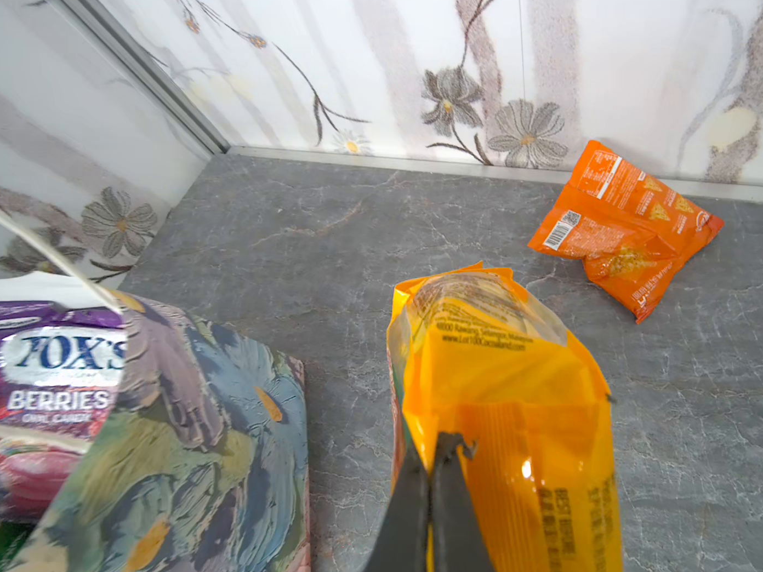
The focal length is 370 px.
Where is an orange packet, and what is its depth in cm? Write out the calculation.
Position in the image: (621, 223)
Edges: (594, 282), (658, 180)
Apparent size = √((658 - 594)² + (282 - 180)²) = 120 px
Physical size ≈ 11.3 cm
Distance from the camera = focal length × physical size / apparent size = 370 × 11.3 / 120 = 34.8 cm
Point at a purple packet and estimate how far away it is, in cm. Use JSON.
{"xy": [40, 367], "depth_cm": 23.1}
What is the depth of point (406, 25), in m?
0.408
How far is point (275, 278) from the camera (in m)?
0.507
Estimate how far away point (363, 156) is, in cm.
59.2
